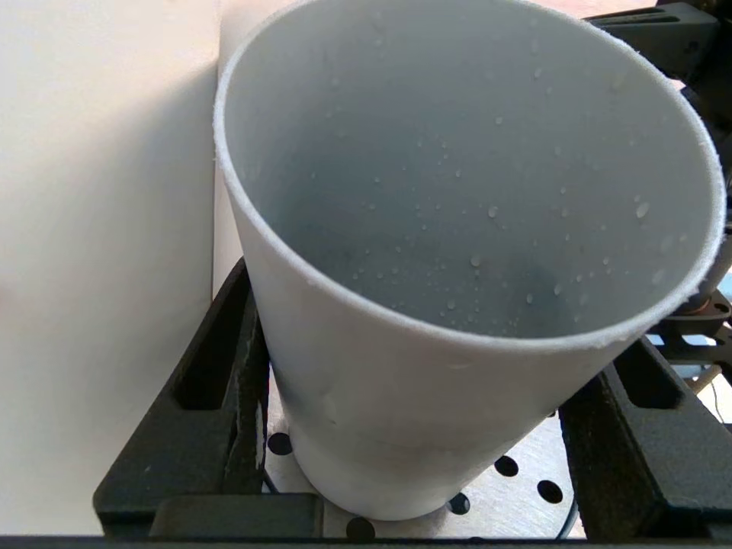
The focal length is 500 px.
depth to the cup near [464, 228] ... 12.7 centimetres
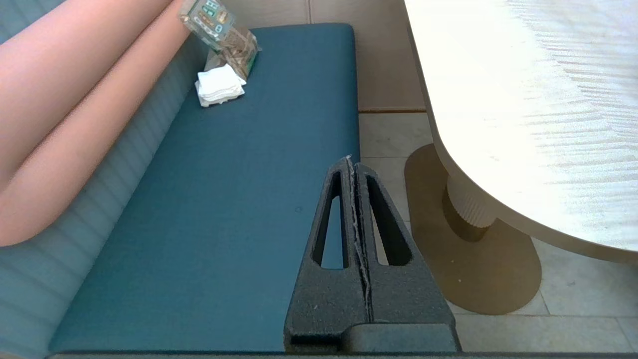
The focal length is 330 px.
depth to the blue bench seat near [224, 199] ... 63.7 centimetres
